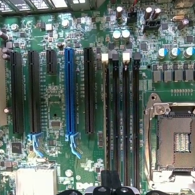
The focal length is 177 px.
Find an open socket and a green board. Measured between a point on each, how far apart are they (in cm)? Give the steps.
Open socket: pixel (183, 140), depth ≈ 18.2 cm
Green board: pixel (55, 107), depth ≈ 19.7 cm
Offset in the image plane ≈ 14.1 cm
Depth offset = 19.7 − 18.2 = 1.5 cm
Straight-line distance = √(offset in the image plane² + depth offset²) = √(14.1² + 1.5²) = 14.2 cm
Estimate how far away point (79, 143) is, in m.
0.195
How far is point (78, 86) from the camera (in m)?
0.193
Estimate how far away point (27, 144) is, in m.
0.202
